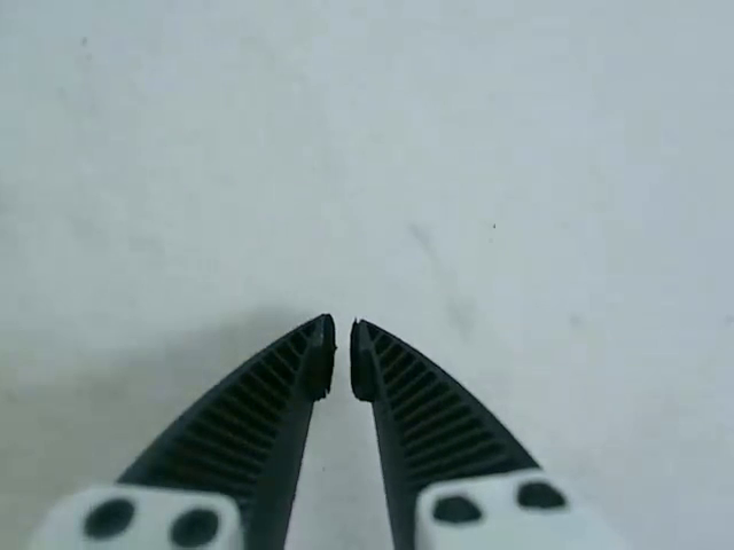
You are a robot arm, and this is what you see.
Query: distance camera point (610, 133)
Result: about 0.206 m
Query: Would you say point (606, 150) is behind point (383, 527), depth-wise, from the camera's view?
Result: yes
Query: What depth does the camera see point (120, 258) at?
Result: about 0.164 m
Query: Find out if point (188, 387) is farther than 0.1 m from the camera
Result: yes
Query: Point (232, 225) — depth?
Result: about 0.171 m
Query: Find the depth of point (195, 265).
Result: about 0.168 m
